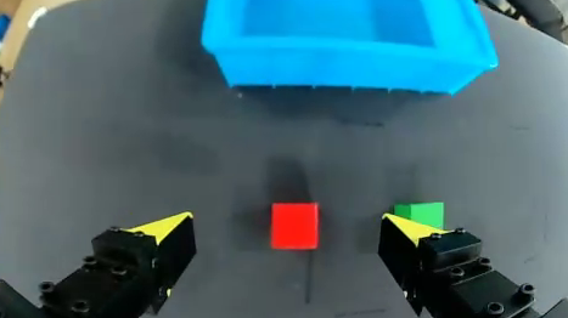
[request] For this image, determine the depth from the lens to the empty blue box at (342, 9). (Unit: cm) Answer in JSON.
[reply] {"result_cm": 24.7}
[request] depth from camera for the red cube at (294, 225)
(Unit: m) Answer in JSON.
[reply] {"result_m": 0.160}
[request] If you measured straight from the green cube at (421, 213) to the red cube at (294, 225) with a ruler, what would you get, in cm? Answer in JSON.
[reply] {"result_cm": 9.3}
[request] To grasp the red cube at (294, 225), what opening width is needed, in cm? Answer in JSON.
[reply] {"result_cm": 3.1}
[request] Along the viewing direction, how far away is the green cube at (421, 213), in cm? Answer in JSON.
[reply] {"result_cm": 16.1}
